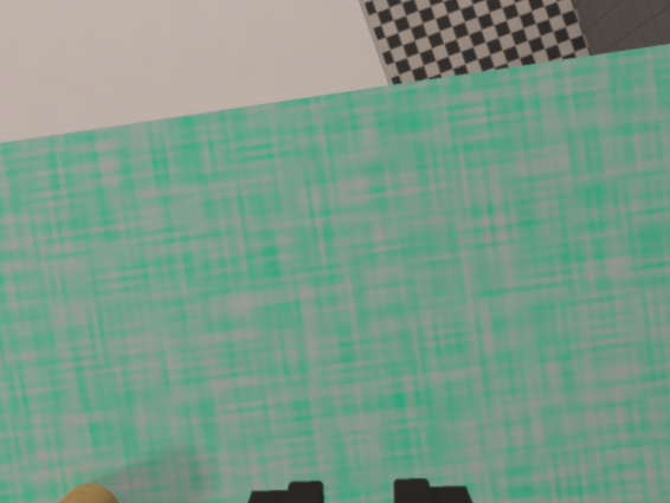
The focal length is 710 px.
> How far is the spot at <220, 359> from where the picture was taken? (Unit: mm)
273 mm
> Estimate how far from the lens the spot at <247, 75> is. (Unit: mm)
268 mm
> How much distance separates the camera from the spot at <29, 457>? (Unit: mm)
278 mm
